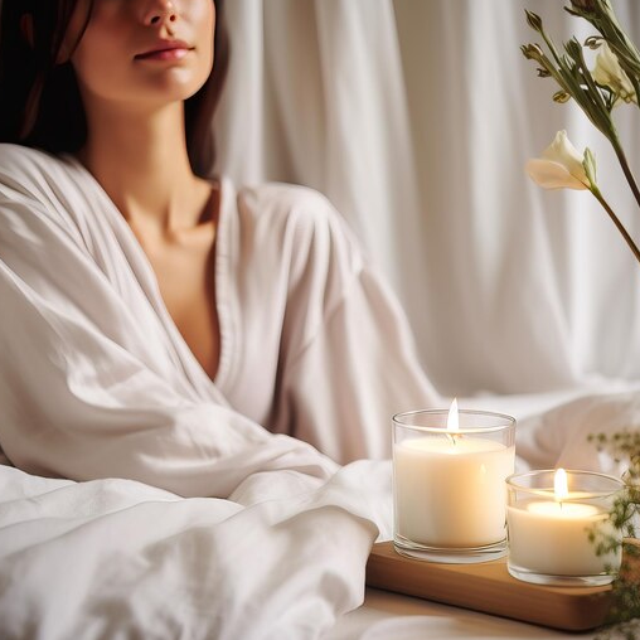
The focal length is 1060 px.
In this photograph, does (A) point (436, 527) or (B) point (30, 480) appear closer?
(A) point (436, 527)

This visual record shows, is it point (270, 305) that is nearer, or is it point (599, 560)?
point (599, 560)

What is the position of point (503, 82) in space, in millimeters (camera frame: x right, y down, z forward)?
(272, -352, 1578)

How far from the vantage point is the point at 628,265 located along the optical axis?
5.46 ft

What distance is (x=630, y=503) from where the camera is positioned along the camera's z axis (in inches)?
31.7

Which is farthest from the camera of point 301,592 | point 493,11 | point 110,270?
point 493,11

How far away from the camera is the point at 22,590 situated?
79 centimetres

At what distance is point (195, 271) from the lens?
1.39 metres

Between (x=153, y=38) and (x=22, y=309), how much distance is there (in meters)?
0.37

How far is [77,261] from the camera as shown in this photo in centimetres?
126

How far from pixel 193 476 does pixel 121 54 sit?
526mm

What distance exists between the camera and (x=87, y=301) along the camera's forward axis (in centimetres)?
126

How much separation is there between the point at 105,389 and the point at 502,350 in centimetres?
65

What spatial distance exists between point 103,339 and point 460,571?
0.54 m

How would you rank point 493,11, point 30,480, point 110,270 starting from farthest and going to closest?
point 493,11 → point 110,270 → point 30,480

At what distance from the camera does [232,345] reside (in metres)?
1.37

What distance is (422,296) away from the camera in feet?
5.23

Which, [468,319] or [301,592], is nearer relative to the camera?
[301,592]

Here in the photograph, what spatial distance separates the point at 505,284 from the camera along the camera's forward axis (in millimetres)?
1607

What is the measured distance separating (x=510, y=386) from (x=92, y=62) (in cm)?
77

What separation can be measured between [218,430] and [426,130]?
0.61 metres

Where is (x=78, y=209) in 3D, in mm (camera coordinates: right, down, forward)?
(-299, -137, 1319)

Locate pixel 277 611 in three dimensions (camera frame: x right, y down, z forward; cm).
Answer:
(-3, 22, 79)
